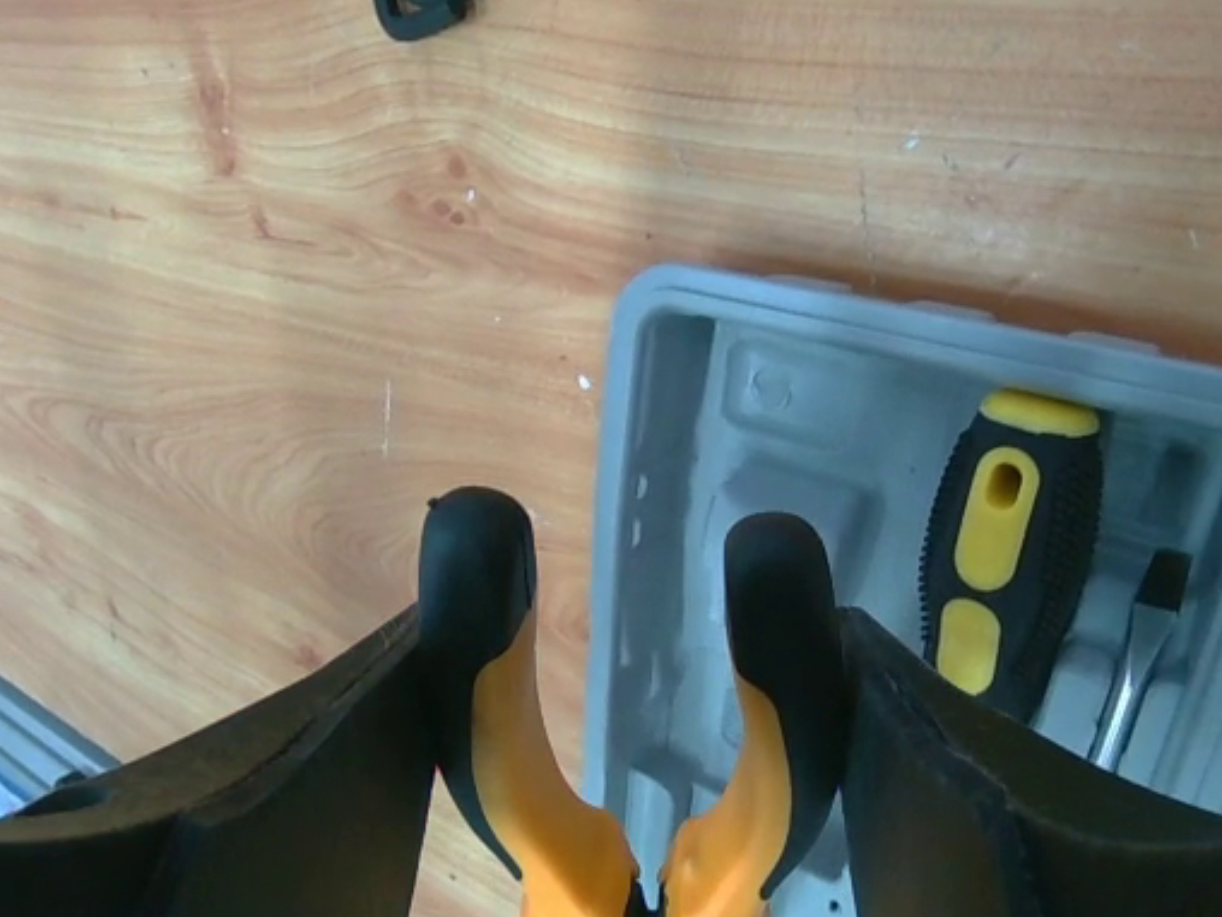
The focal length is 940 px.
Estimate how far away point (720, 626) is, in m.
0.21
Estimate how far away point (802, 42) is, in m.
0.17
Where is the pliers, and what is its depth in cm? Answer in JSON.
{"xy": [561, 845], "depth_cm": 14.5}
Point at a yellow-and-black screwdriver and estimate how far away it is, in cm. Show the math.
Pixel: (1016, 501)
Edges: (929, 532), (1087, 572)
Apparent span = sqrt((1087 - 929)**2 + (572 - 532)**2) = 163 px
Real span ~ 2.5 cm
Distance from the camera = focal length * real span / apparent span = 940 * 2.5 / 163 = 14.4 cm
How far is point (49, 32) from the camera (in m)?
0.29
